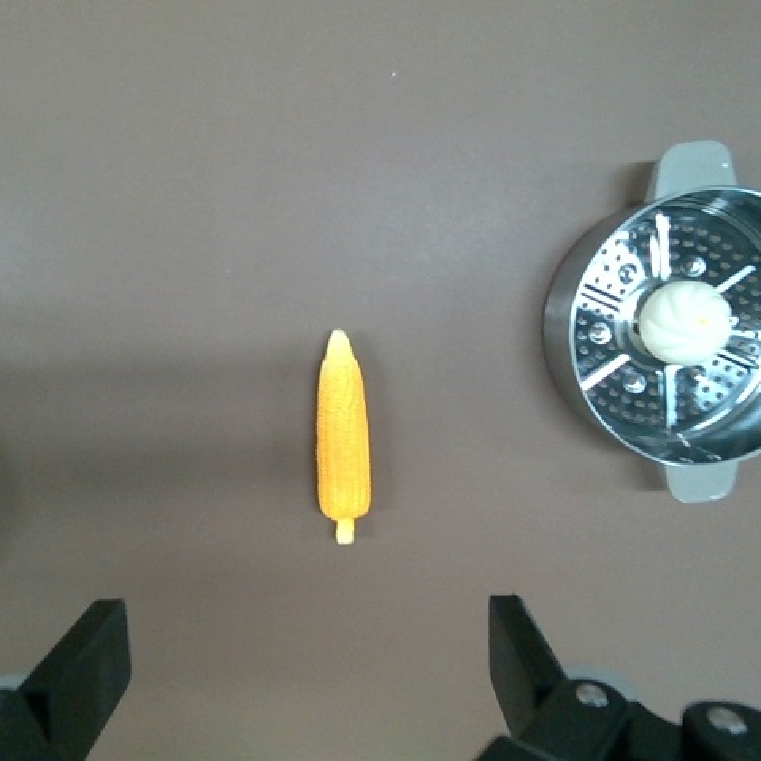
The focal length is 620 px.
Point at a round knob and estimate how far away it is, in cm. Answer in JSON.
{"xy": [687, 317], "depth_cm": 54.4}
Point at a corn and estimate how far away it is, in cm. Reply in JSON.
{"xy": [341, 419], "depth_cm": 56.7}
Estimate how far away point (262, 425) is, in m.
0.612
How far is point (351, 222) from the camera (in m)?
0.579
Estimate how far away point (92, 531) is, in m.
0.631
